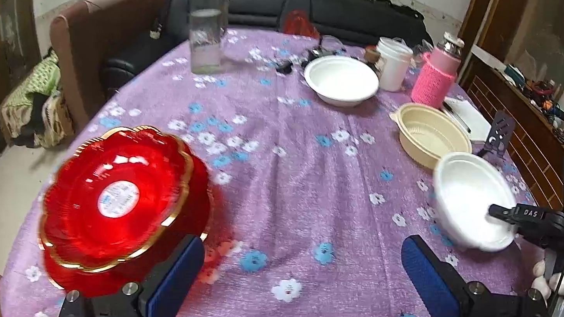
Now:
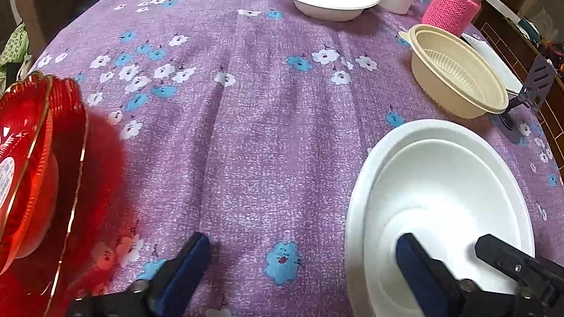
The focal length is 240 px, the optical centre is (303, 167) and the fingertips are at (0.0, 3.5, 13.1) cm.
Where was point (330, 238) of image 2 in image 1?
[349, 242]
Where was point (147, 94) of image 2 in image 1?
[229, 157]
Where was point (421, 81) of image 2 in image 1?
[406, 147]
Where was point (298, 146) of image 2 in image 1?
[328, 193]
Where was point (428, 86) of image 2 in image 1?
[410, 151]
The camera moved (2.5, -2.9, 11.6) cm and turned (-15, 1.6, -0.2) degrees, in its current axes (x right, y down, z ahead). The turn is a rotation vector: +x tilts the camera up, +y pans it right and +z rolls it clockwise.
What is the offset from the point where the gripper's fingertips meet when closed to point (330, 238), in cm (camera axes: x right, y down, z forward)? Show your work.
Same point in image 1: (349, 242)
Lens distortion: small
With the camera's turn undone = (349, 242) rotated by (15, -1.6, 0.2) degrees = (340, 177)
Parallax in y = 177 - 238 = -61 px
Pixels from centre = 177 - 167 = 10 px
Depth = (focal length * move down - pixels from centre * move ahead) / parallax = (240 * (-2.9) - 10 * 11.6) / (-61) = (-696 - 116) / (-61) = -812 / (-61) = 13.3 cm
Right of the camera ≈ 1.5 cm
Down from the camera ≈ 4.1 cm
Offset = (right, down, depth) - fingertips = (1.5, 4.1, 13.3) - (0.0, 3.5, 13.1) = (1.5, 0.6, 0.2) cm
Between the fingers? yes
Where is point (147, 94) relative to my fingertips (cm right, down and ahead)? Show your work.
Same point in image 1: (229, 157)
Lens distortion: too large to triangulate
Depth by eye ≈ 16.0 cm
Right of the camera ≈ -12.8 cm
Down from the camera ≈ -6.0 cm
Offset = (right, down, depth) - fingertips = (-12.8, -6.0, 16.0) - (0.0, 3.5, 13.1) = (-12.8, -9.5, 2.9) cm
Between the fingers? no
